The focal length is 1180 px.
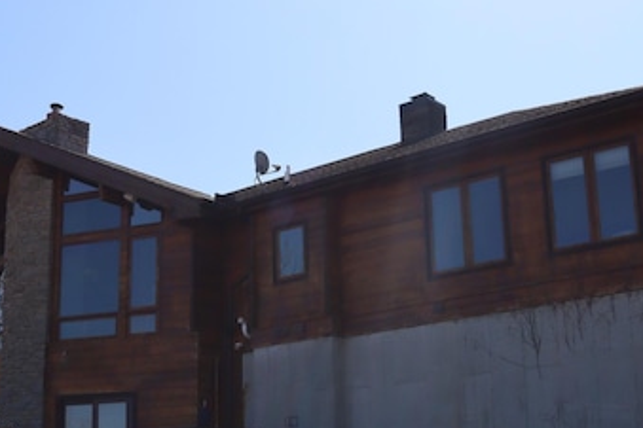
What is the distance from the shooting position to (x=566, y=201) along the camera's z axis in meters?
18.4

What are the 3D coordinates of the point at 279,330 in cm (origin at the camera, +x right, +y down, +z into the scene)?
(-75, 210, 2105)

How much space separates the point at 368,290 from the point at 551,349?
3.68 metres

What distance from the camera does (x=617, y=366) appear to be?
17.1 meters

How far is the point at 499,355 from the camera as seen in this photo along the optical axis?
18329 mm

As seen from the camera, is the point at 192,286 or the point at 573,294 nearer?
the point at 573,294

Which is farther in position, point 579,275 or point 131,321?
point 131,321

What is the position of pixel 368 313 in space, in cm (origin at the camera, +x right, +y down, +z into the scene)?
(81, 171, 2019)

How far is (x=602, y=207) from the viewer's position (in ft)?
59.0

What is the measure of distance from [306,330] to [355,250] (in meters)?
1.65

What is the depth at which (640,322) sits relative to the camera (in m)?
17.1

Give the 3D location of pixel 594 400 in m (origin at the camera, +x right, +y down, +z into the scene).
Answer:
(3.95, 2.71, 17.20)

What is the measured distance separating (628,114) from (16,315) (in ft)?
40.8

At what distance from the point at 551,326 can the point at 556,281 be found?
2.28 ft

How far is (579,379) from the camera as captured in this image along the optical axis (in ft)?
57.1

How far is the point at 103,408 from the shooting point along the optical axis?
72.0 feet

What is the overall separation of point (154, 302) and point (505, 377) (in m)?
7.23

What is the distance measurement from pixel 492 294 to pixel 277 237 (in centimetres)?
475

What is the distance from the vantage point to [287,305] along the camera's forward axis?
69.5 feet

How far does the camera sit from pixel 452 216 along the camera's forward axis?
1962 centimetres
